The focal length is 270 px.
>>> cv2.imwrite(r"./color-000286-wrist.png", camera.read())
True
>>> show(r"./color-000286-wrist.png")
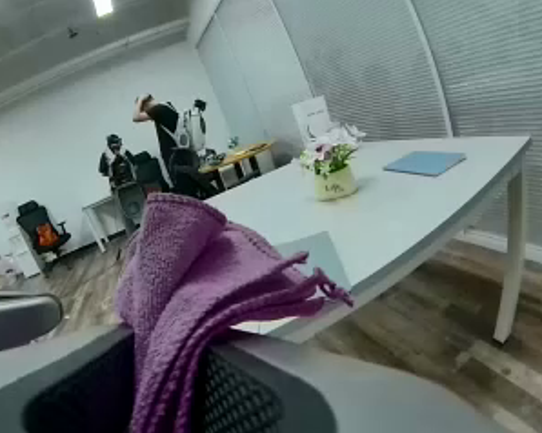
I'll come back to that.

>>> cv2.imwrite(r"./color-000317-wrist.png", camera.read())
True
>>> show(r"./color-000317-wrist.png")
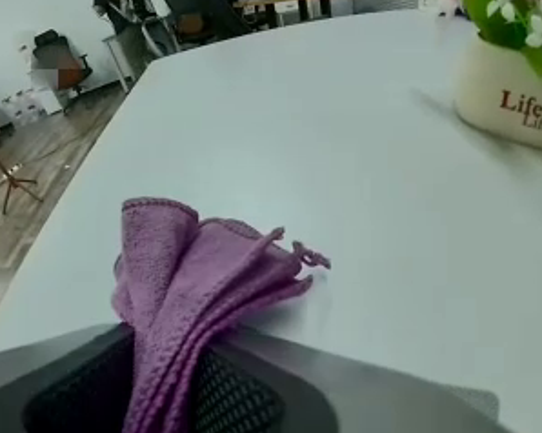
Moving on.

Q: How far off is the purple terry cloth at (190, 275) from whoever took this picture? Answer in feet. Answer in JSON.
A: {"result_ft": 0.3}
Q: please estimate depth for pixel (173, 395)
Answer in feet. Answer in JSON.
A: {"result_ft": 0.3}
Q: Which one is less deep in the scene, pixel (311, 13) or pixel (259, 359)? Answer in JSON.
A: {"result": "pixel (259, 359)"}
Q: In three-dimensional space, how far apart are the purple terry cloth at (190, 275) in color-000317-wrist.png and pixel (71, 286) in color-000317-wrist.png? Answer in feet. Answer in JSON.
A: {"result_ft": 0.4}
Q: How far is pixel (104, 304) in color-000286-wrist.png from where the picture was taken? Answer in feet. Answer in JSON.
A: {"result_ft": 7.2}
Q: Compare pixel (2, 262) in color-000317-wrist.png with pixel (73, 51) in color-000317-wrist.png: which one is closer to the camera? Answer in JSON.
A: {"result": "pixel (2, 262) in color-000317-wrist.png"}
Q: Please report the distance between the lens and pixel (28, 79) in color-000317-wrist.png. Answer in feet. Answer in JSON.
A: {"result_ft": 8.8}
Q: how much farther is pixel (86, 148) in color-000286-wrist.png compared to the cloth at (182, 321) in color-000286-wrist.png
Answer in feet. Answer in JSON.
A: {"result_ft": 11.3}
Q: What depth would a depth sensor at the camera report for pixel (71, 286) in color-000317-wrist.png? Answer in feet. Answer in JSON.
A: {"result_ft": 0.5}
